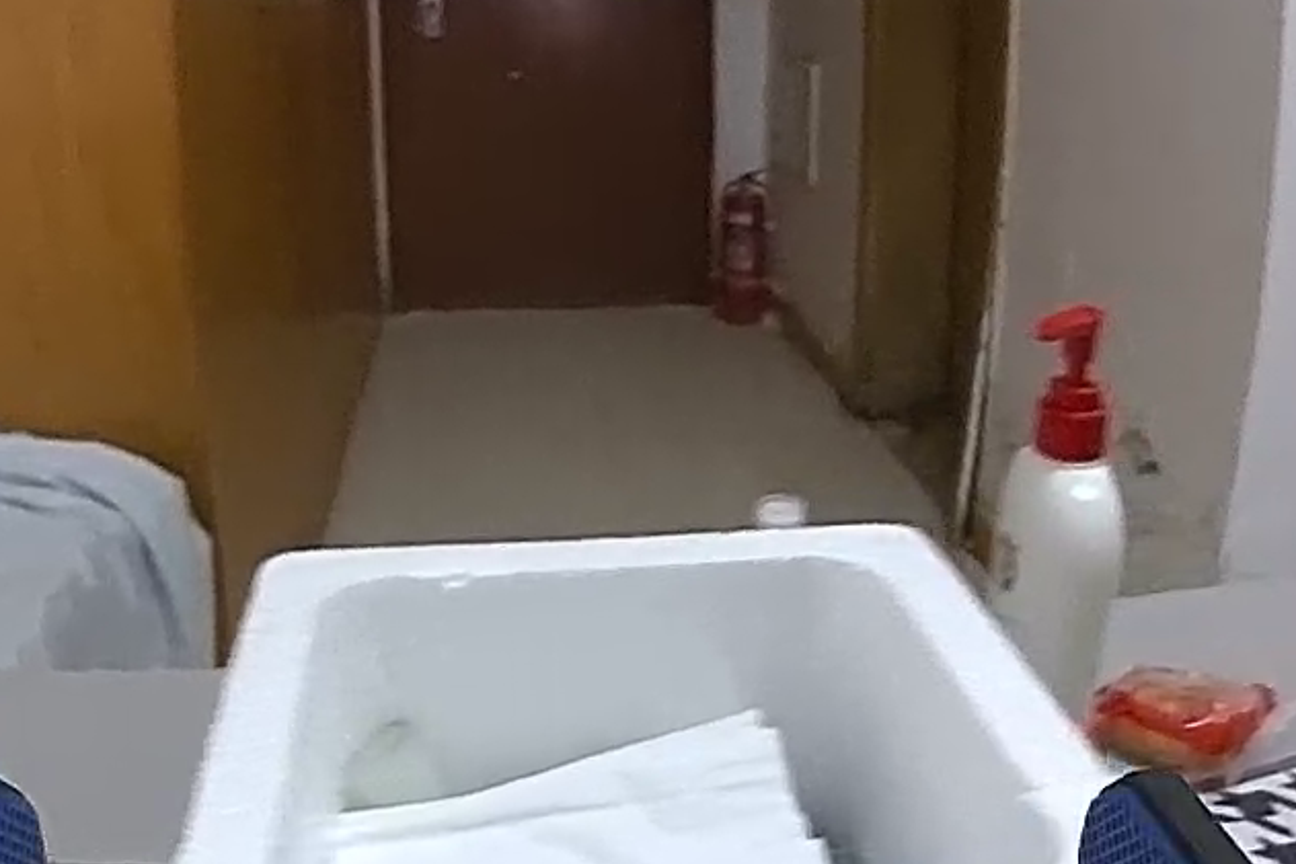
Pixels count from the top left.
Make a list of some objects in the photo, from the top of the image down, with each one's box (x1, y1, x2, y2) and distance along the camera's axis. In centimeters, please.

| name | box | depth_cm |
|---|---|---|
| red fire extinguisher | [713, 174, 772, 326] | 380.9 |
| white pump bottle | [992, 308, 1128, 724] | 41.6 |
| red plastic package | [1089, 667, 1282, 780] | 47.2 |

